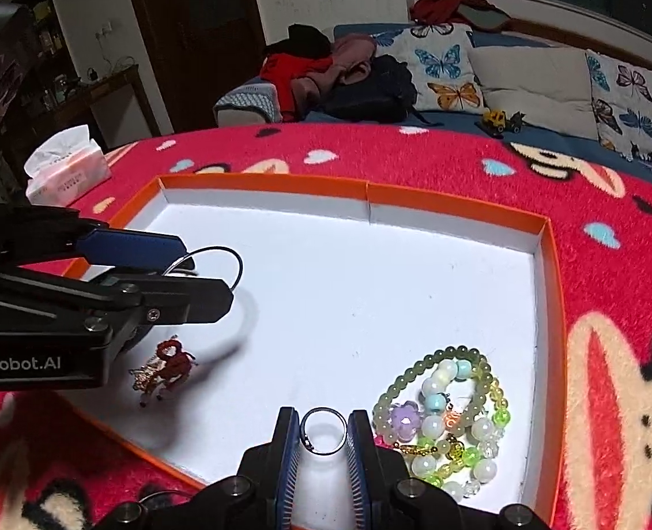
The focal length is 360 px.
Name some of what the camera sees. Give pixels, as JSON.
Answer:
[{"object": "small ring", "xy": [323, 432]}]

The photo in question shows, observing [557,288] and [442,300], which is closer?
[557,288]

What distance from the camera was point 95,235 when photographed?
147 millimetres

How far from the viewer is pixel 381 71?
1.28m

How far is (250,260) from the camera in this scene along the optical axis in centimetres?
22.7

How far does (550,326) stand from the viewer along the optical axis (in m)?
0.15

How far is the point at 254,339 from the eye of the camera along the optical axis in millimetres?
181

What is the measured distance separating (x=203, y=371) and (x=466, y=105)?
1511mm

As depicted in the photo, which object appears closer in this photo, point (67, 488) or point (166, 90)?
point (67, 488)

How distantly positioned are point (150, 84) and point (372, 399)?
270.8 centimetres

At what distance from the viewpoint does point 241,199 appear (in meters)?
0.27

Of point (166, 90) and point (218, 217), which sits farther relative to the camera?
point (166, 90)

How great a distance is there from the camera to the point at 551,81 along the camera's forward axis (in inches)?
47.15

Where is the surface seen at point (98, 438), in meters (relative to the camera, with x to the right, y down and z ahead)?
(-0.123, 0.088, 0.145)

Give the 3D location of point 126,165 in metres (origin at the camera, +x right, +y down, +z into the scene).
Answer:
(-0.282, -0.154, 0.441)

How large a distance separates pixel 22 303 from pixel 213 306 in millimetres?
80

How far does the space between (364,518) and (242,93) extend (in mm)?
1381

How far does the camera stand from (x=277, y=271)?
0.22m
